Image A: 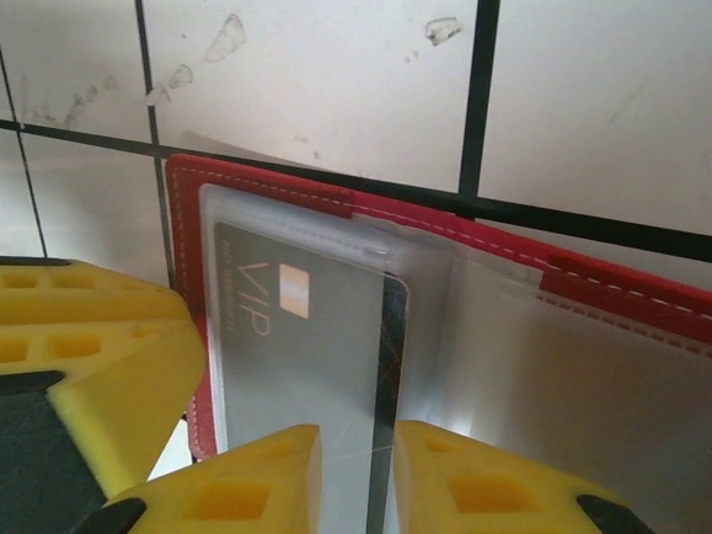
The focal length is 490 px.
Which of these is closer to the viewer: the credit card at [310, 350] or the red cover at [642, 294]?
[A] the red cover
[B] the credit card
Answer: [A]
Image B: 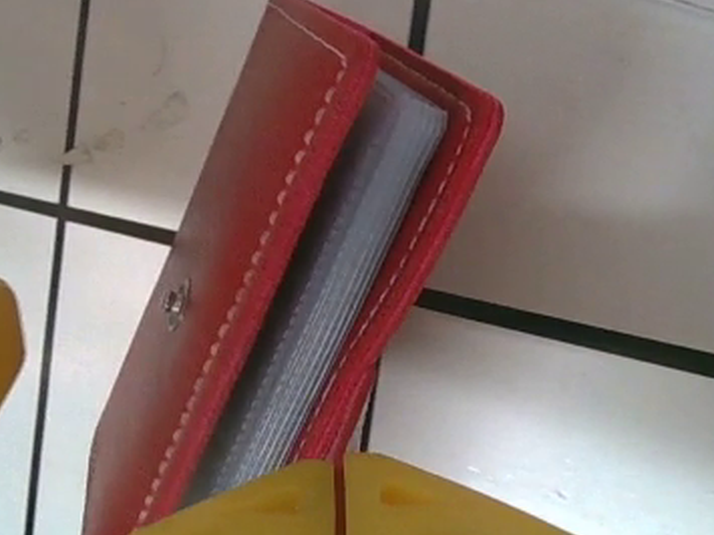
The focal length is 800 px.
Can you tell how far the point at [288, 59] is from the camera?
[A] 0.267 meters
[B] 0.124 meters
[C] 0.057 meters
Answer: [B]
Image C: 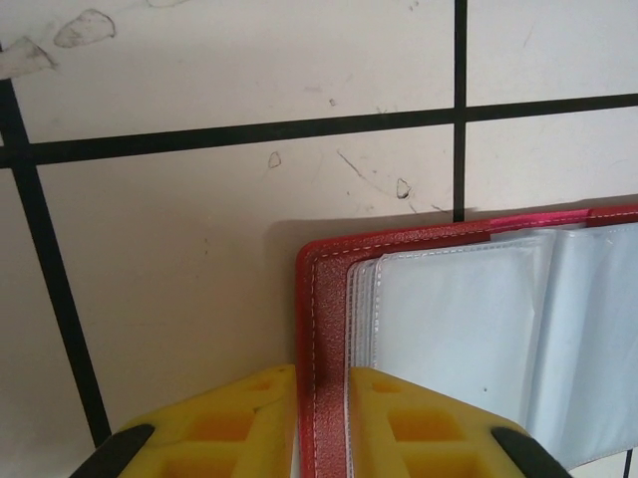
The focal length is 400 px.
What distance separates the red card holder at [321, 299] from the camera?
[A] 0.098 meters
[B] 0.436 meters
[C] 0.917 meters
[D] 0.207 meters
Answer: [A]
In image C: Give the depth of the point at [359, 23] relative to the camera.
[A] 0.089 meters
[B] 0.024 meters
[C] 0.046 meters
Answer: [A]
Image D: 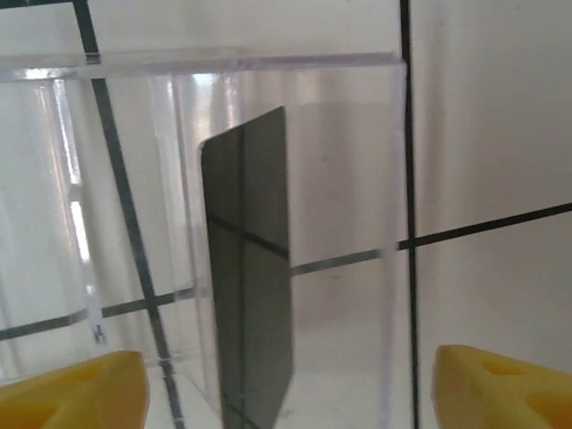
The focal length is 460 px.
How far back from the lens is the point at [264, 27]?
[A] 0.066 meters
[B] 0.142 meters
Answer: [B]
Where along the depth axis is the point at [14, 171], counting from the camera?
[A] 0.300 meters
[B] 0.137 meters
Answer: [B]
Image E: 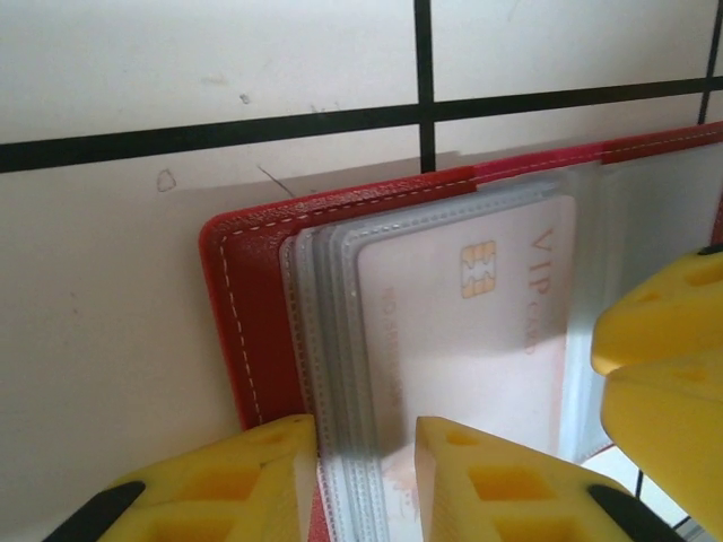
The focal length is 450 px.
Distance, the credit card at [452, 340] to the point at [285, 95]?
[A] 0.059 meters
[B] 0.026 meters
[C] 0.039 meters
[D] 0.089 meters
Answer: [A]
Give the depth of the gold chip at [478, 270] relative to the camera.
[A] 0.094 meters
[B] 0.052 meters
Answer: [A]
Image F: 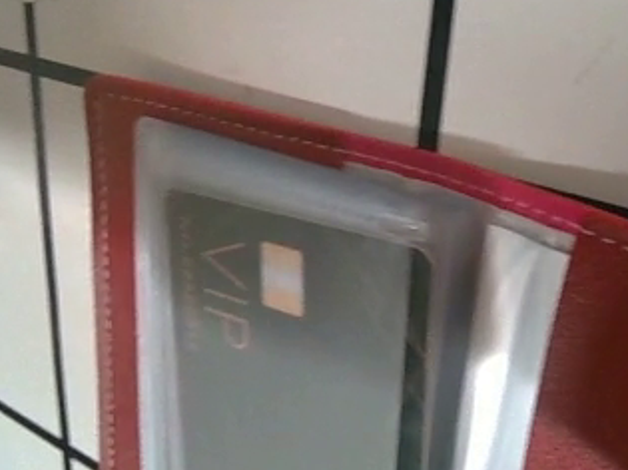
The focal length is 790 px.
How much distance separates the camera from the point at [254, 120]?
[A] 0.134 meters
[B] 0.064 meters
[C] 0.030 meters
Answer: [A]
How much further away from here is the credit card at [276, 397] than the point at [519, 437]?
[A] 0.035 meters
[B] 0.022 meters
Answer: [B]
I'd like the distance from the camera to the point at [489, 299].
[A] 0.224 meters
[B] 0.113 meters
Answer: [B]
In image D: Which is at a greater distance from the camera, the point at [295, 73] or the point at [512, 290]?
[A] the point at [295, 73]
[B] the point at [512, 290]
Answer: [B]
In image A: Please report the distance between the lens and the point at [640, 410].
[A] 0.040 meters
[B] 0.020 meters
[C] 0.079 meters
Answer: [C]
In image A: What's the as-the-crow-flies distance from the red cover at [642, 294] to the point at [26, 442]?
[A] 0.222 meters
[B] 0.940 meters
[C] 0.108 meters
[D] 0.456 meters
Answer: [C]
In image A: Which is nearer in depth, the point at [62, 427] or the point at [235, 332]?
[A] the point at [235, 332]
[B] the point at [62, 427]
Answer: [B]
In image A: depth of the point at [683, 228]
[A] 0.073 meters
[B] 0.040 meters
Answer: [A]
